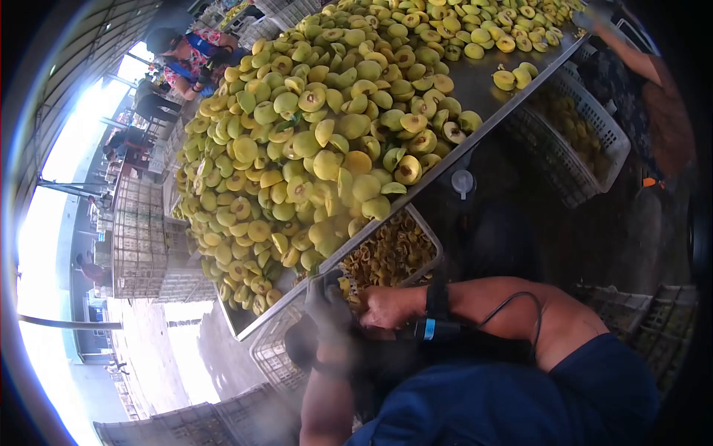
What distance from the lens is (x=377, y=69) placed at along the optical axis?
1.401 feet

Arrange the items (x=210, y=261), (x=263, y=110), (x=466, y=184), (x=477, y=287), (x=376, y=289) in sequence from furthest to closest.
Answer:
(x=210, y=261) → (x=466, y=184) → (x=263, y=110) → (x=376, y=289) → (x=477, y=287)

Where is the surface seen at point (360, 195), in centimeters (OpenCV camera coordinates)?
(0.3, -7.1, 43.4)

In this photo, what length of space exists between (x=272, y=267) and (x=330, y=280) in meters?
0.279

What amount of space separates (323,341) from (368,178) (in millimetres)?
321

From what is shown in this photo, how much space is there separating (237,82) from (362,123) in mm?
415

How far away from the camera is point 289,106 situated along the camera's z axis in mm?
420

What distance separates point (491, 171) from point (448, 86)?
430mm

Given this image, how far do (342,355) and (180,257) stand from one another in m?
0.967

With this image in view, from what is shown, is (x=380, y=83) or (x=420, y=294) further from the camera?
(x=380, y=83)

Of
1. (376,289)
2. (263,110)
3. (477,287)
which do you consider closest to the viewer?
(477,287)

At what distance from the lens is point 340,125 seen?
16.98 inches

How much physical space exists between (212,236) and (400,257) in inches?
22.88

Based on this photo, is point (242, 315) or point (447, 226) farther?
point (447, 226)

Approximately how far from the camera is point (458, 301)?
0.313m

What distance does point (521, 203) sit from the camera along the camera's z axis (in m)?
0.709

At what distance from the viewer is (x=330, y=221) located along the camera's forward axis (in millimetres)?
527

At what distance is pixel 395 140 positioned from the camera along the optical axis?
0.465 m

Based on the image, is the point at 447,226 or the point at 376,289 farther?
the point at 447,226

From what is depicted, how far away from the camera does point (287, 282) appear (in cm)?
59.4

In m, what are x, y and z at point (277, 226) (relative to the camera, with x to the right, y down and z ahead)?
(-0.216, -0.016, 0.582)

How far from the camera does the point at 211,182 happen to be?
51.8 centimetres

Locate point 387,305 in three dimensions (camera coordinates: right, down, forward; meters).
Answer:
(0.045, 0.114, 0.346)
